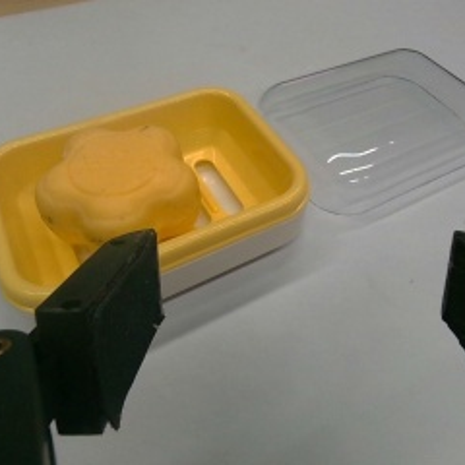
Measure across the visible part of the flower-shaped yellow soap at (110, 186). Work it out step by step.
Real span ~ 6.3 cm
Opposite edges: (35, 197), (195, 175)
Span in the image = sqrt((195 - 35)**2 + (197 - 175)**2) = 162 px
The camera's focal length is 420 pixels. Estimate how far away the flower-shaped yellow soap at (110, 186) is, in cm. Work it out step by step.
Depth = focal length * real span / span in the image = 420 * 6.3 / 162 = 16.3 cm
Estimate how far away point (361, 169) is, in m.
0.24
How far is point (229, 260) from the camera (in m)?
0.18
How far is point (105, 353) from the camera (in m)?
0.07
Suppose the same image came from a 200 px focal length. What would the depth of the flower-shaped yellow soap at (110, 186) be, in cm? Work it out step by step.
Depth = focal length * real span / span in the image = 200 * 6.3 / 162 = 7.8 cm
